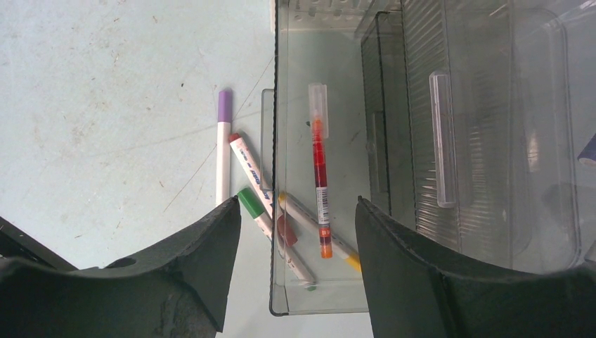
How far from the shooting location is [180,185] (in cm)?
30.1

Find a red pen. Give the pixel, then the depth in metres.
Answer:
[320, 183], 0.243 metres

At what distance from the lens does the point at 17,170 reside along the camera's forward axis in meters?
0.291

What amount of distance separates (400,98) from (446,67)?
0.090 meters

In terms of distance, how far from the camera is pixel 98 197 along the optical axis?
0.296 m

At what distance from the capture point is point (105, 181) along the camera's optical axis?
29.6 centimetres

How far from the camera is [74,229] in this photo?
29.4cm

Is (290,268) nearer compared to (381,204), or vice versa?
(381,204)

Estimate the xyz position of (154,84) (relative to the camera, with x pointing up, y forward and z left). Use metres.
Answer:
(0.084, 0.300, 0.145)

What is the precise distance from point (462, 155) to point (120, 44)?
320 mm

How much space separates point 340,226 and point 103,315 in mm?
274

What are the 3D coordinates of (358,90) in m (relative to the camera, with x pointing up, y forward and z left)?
(0.081, 0.313, -0.059)

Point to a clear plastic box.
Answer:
(422, 141)

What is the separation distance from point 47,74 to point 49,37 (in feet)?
0.117

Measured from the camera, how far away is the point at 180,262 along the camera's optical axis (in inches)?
2.94

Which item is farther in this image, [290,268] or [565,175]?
[290,268]

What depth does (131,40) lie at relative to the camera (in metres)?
0.298

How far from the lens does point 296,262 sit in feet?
0.980
